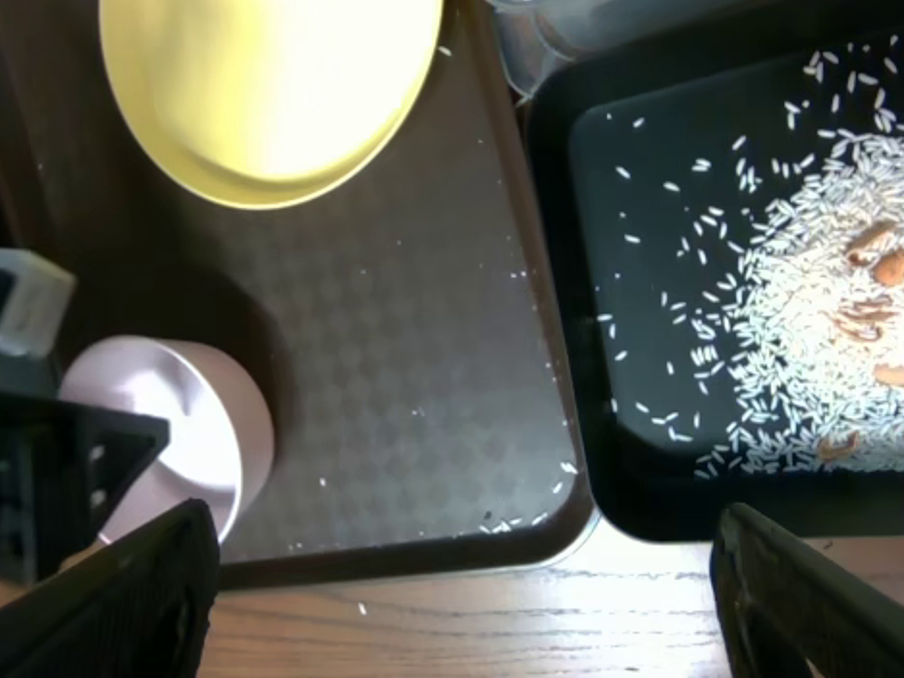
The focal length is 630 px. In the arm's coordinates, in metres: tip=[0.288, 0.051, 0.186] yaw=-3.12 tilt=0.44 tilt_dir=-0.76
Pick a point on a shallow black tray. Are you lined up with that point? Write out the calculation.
Shallow black tray: at (704, 79)
Spot straight below the gripper: (596, 355)
Gap right in the picture: about 0.038 m
Gap up in the picture: about 0.113 m
Picture right, in the arm's axes = (cos(yaw), sin(yaw)) = (cos(-3.12), sin(-3.12)) = (-1.000, -0.022)
Picture up, in the arm's axes = (-sin(yaw), cos(yaw)) = (0.022, -1.000)
Move = gap right * picture right + gap up * picture up = 0.038 * (-1.000, -0.022) + 0.113 * (0.022, -1.000) = (-0.036, -0.114) m
Target = tip + move = (0.288, 0.051) + (-0.036, -0.114) = (0.252, -0.063) m
Length of the move = sqrt((-0.036)^2 + (-0.114)^2) = 0.120 m
Lined up (within 0.02 m)? 0.120 >= 0.02, so no
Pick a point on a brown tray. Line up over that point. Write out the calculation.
Brown tray: at (371, 293)
Spot straight below the gripper: (596, 355)
Gap right in the picture: about -0.111 m
Gap up in the picture: about 0.023 m
Picture right, in the arm's axes = (cos(yaw), sin(yaw)) = (cos(-3.12), sin(-3.12)) = (-1.000, -0.022)
Picture up, in the arm's axes = (-sin(yaw), cos(yaw)) = (0.022, -1.000)
Move = gap right * picture right + gap up * picture up = -0.111 * (-1.000, -0.022) + 0.023 * (0.022, -1.000) = (0.112, -0.021) m
Target = tip + move = (0.288, 0.051) + (0.112, -0.021) = (0.400, 0.030) m
Length of the move = sqrt(0.112^2 + (-0.021)^2) = 0.114 m
Lined up before moving (within 0.02 m)? 0.114 >= 0.02, so no
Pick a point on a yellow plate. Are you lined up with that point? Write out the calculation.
Yellow plate: at (266, 74)
Spot straight below the gripper: (596, 355)
Gap right in the picture: about -0.164 m
Gap up in the picture: about 0.132 m
Picture right, in the arm's axes = (cos(yaw), sin(yaw)) = (cos(-3.12), sin(-3.12)) = (-1.000, -0.022)
Picture up, in the arm's axes = (-sin(yaw), cos(yaw)) = (0.022, -1.000)
Move = gap right * picture right + gap up * picture up = -0.164 * (-1.000, -0.022) + 0.132 * (0.022, -1.000) = (0.167, -0.128) m
Target = tip + move = (0.288, 0.051) + (0.167, -0.128) = (0.455, -0.077) m
Length of the move = sqrt(0.167^2 + (-0.128)^2) = 0.210 m
Lined up (within 0.02 m)? 0.210 >= 0.02, so no
